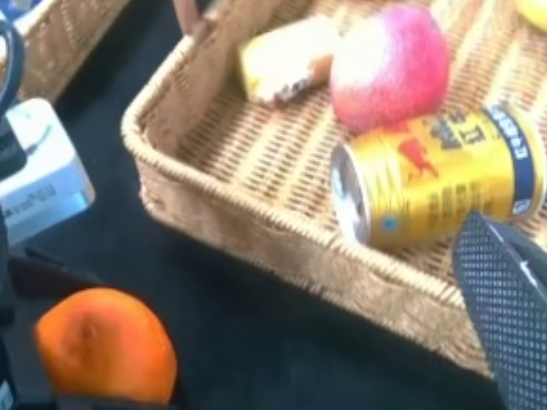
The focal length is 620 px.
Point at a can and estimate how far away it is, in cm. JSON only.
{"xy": [435, 167], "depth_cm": 30.2}
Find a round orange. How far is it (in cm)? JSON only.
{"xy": [105, 352], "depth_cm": 27.6}
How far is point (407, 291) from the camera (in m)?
0.291
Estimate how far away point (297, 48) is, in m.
0.391
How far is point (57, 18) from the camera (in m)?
0.406
